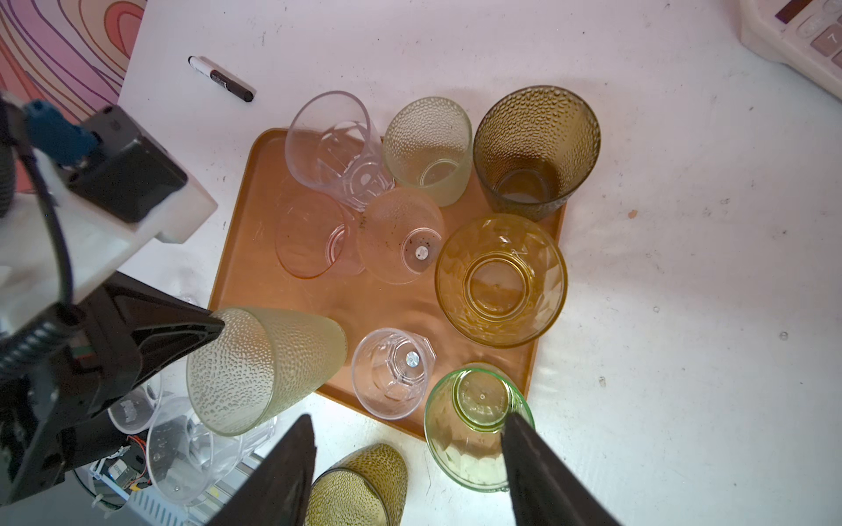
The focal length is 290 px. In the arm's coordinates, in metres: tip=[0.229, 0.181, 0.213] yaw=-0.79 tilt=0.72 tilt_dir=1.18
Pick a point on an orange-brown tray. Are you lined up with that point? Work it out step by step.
Orange-brown tray: at (366, 303)
Going straight down, the gripper lands at: (467, 357)
Error right in the image ~ -0.105 m
Error up in the image ~ 0.049 m
Image right, in the arm's axes = (cos(yaw), sin(yaw)) = (cos(-0.79), sin(-0.79)) = (0.704, -0.710)
Image up, in the arm's axes = (-sin(yaw), cos(yaw)) = (0.710, 0.704)
Move = error right * image right + error up * image up = -0.105 * (0.704, -0.710) + 0.049 * (0.710, 0.704) = (-0.039, 0.109) m
Goal = tip + move = (0.229, 0.181) + (-0.039, 0.109) = (0.190, 0.290) m
Length of the move = sqrt((-0.039)**2 + 0.109**2) = 0.116 m
Lined up (within 0.02 m)? 0.116 >= 0.02, so no
